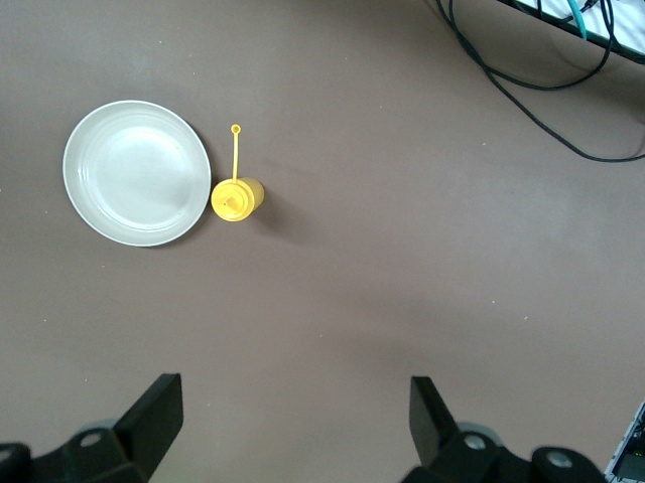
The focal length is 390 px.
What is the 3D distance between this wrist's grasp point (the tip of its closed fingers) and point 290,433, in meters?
0.544

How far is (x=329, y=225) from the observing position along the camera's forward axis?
586 mm

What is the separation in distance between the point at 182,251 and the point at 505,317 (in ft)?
1.704

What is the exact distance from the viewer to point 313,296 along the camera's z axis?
1.978 feet

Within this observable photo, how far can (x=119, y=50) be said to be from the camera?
0.527 metres

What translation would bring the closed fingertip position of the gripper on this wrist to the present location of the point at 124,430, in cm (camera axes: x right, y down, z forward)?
(-4.8, -0.5, -5.0)

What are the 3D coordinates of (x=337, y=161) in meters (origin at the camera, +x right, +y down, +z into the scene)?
(0.018, -0.120, 0.571)

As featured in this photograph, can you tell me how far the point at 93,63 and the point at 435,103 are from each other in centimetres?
48.2

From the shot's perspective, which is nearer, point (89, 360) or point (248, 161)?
point (248, 161)

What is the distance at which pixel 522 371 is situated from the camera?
0.651 metres

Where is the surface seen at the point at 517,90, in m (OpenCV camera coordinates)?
(0.284, -0.226, 0.571)

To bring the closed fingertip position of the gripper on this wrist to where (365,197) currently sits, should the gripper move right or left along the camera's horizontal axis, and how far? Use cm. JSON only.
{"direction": "right", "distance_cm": 7.1}

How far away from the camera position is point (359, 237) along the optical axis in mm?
592

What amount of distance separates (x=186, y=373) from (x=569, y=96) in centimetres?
72.4

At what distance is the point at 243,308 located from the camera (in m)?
0.599

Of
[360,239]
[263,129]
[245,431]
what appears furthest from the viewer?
[245,431]

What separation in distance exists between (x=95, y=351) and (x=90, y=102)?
37.0 centimetres

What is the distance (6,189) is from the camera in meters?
0.548

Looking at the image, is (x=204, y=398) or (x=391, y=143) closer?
(x=391, y=143)

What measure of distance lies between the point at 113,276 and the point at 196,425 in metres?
0.273

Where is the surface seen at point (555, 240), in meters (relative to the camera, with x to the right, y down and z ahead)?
(0.368, -0.003, 0.617)

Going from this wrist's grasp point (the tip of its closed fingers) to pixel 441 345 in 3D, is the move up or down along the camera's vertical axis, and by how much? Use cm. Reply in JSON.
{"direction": "down", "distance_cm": 10.7}

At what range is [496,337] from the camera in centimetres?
63.7

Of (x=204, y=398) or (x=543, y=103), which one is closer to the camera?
(x=543, y=103)

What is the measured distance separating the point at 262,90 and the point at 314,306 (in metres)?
0.328

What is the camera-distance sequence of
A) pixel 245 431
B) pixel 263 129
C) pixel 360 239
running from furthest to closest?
pixel 245 431 → pixel 360 239 → pixel 263 129

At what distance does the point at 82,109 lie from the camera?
53.6cm
